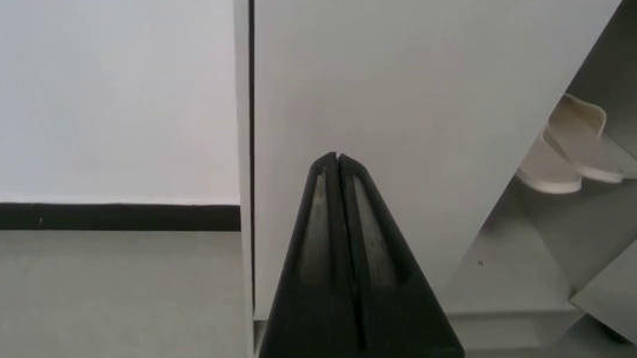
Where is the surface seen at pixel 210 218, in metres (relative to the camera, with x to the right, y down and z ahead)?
(-0.190, 0.069, 0.668)

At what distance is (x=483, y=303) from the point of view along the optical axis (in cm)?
51.4

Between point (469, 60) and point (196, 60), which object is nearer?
point (469, 60)

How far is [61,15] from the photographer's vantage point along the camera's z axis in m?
0.440

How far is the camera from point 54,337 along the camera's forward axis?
1.753ft

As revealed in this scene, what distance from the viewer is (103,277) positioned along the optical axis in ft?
1.980

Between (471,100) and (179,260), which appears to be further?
(179,260)

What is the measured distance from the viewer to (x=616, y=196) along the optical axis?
47.8 centimetres

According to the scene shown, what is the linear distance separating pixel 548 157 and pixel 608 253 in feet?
0.579

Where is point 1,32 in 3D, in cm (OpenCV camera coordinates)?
(-37.7, -17.4, 44.6)

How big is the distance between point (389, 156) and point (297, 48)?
0.108 metres

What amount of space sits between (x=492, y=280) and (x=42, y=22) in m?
0.660

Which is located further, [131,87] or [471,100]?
[131,87]

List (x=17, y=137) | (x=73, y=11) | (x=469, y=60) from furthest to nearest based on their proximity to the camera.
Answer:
(x=17, y=137) → (x=73, y=11) → (x=469, y=60)

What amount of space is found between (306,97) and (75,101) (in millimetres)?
421

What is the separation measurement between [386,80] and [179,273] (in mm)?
514

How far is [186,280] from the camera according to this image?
0.617 meters

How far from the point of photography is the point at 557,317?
1.843ft

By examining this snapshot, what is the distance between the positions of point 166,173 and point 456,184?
45.6cm

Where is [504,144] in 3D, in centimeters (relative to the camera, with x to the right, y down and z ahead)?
(14.2, -2.7, 29.9)

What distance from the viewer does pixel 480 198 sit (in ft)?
1.113

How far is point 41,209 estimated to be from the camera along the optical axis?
0.622m

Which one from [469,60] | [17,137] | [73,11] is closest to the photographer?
[469,60]
